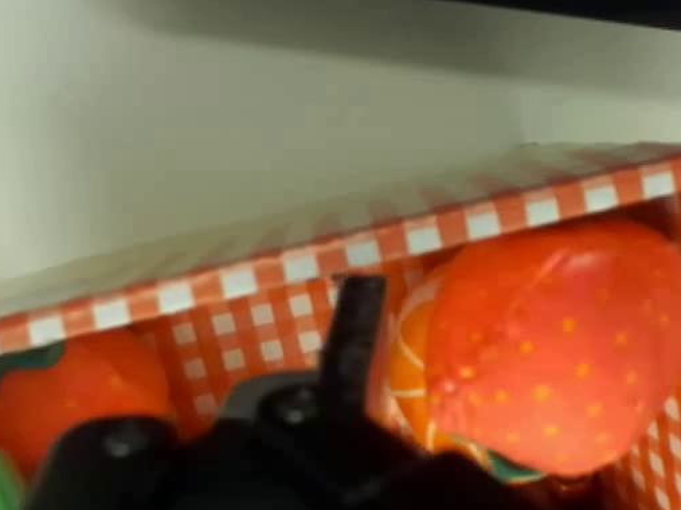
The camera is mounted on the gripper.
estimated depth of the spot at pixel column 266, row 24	27.3 cm.
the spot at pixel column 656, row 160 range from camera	16.1 cm.
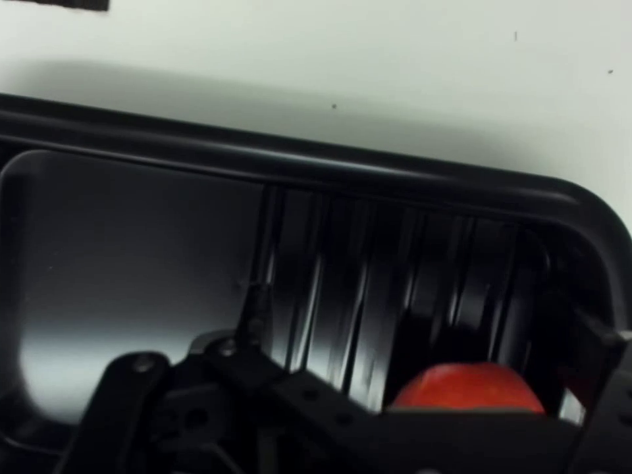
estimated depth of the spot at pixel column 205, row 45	17.1 cm.
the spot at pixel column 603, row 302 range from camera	14.7 cm.
